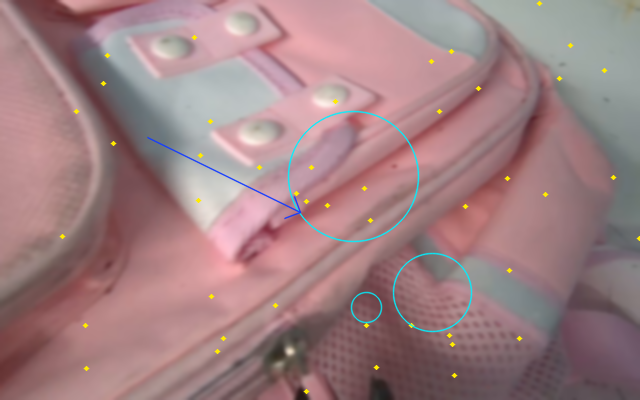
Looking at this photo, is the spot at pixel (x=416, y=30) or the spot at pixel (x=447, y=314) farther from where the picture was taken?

The spot at pixel (x=416, y=30).

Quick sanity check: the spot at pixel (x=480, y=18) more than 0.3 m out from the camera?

No.

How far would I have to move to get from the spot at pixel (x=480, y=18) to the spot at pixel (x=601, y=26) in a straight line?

~0.131 m.

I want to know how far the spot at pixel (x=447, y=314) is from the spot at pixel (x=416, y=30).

~0.130 m.

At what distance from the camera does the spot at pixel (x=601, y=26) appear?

~0.233 m.

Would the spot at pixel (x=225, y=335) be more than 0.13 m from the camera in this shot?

No.

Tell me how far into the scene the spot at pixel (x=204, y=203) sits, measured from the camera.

~0.104 m.

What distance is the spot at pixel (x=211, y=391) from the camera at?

~0.086 m.

